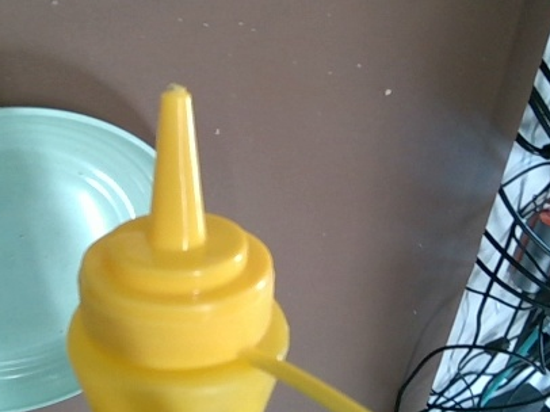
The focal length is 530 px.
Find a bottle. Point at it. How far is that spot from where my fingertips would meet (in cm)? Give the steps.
Where the fingertips would meet: pixel (185, 410), depth: about 16.4 cm
Bottle: pixel (176, 297), depth: about 8.9 cm
Forward = object depth - fingertip depth = 8.9 - 16.4 = -7.5 cm
Right of the fingertips: about 0.3 cm
Down from the fingertips: about -4.7 cm
Distance = sqrt(forward^2 + right^2 + down^2) = sqrt((-7.5)^2 + 0.3^2 + (-4.7)^2) = 8.9 cm
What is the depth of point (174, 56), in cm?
27.3
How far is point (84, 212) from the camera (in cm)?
29.1
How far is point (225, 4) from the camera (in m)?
0.271
